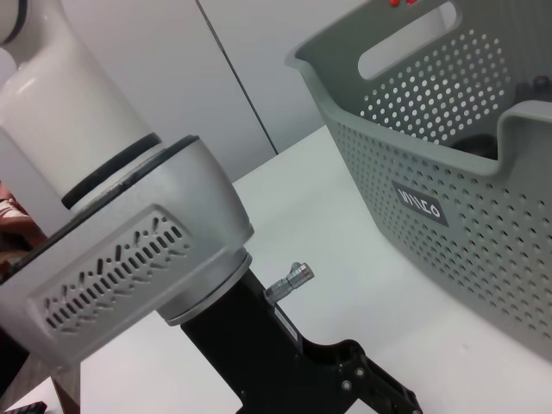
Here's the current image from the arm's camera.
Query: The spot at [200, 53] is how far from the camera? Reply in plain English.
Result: 77.2 cm, roughly.
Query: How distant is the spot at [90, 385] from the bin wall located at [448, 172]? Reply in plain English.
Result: 43.0 cm or so.
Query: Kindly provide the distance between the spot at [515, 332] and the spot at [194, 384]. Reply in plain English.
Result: It's about 27.0 cm.
